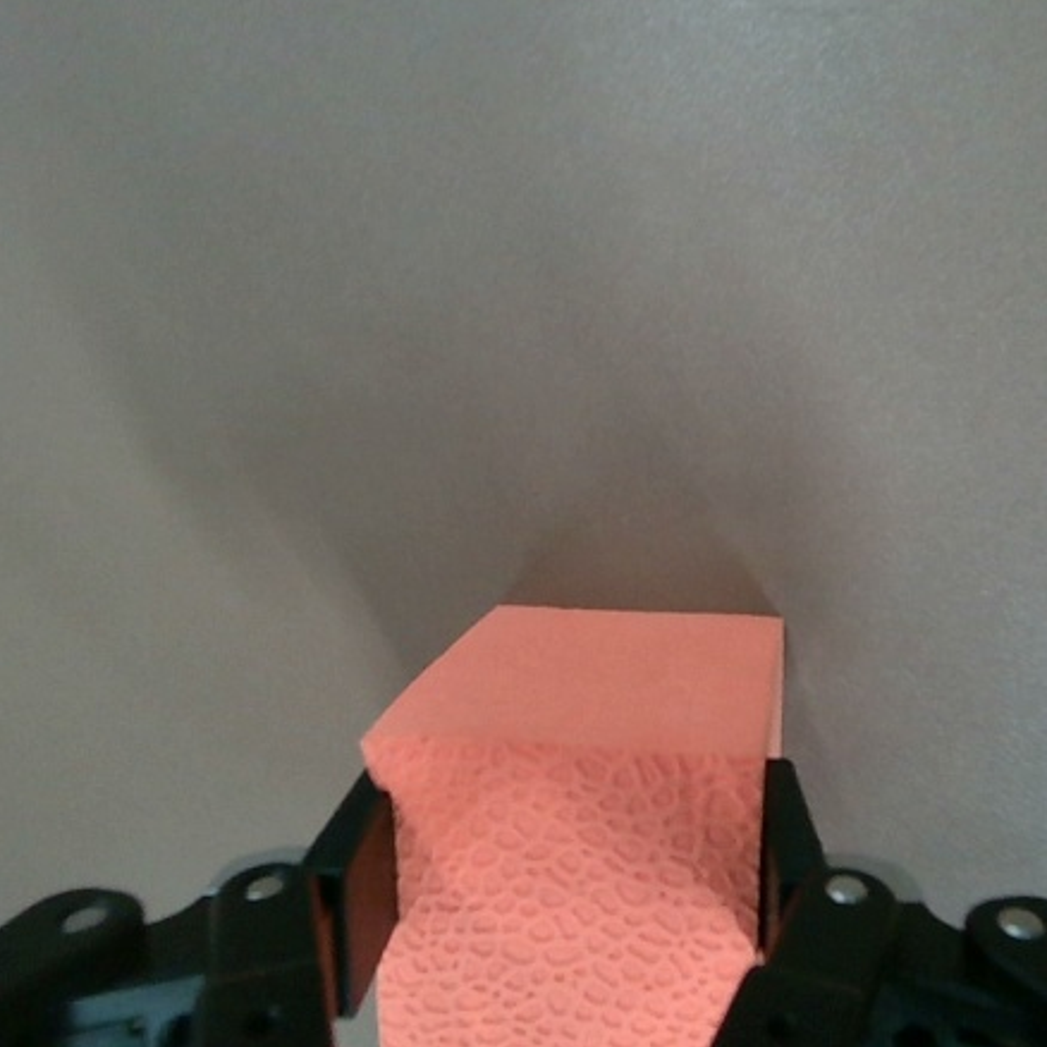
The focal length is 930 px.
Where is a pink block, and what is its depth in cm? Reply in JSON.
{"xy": [570, 763], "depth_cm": 13.5}
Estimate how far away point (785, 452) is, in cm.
17.9
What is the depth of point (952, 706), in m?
0.180
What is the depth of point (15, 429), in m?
0.212
